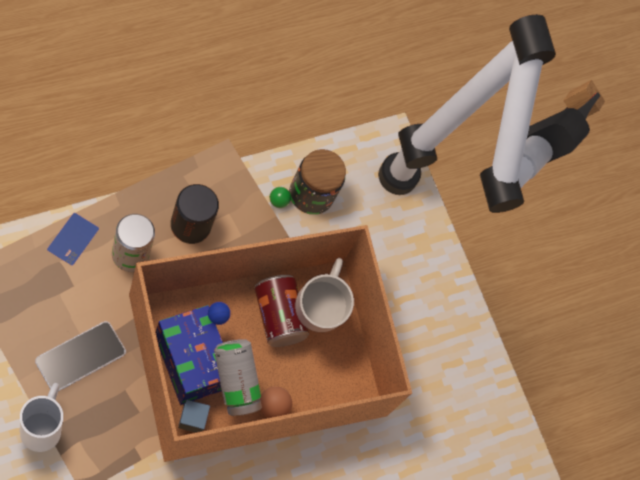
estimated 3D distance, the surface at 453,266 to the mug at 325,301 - 0.30 m
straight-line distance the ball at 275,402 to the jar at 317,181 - 0.39 m
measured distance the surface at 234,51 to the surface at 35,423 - 1.62 m
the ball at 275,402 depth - 2.36 m
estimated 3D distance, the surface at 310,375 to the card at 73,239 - 0.48 m
